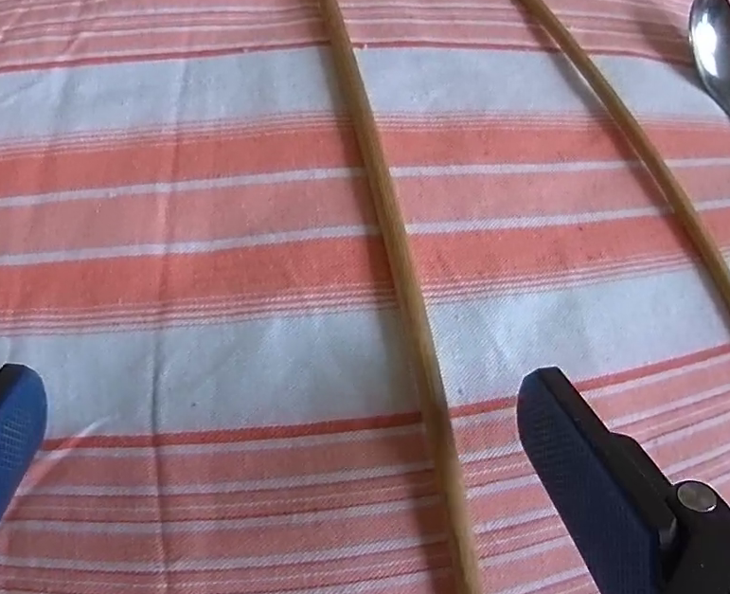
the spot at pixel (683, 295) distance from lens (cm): 15.6
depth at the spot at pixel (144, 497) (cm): 11.4
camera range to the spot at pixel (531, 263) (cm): 15.1
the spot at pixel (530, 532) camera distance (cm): 12.5
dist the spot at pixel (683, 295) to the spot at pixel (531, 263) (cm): 5.2
